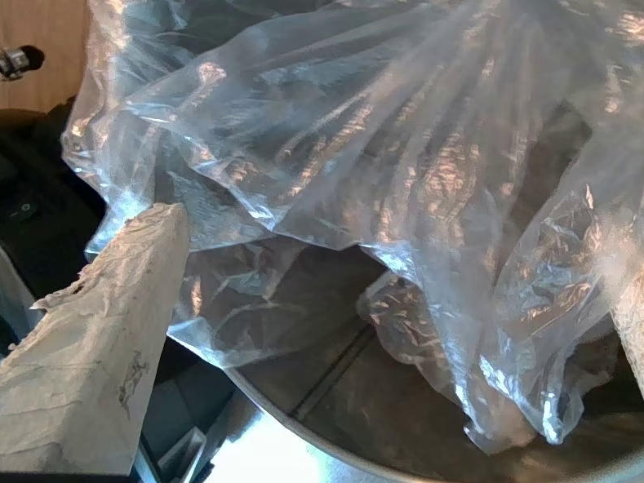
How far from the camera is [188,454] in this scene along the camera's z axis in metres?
0.657

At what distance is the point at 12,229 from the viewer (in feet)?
1.388

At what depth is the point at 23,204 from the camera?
0.448 m

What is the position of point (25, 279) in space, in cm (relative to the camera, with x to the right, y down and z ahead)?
(-22.6, 2.9, 41.1)

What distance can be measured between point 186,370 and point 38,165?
23.6cm

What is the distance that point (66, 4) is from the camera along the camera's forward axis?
2.101 ft

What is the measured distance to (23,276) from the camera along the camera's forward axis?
1.347 feet

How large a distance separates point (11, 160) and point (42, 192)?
0.055 m

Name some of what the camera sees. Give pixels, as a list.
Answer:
- trash bag (393, 148)

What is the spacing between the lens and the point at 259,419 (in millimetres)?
766

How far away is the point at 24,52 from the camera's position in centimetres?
56.5

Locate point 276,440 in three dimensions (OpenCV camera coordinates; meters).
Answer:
(-0.066, 0.291, 0.766)

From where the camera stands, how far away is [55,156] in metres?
0.508
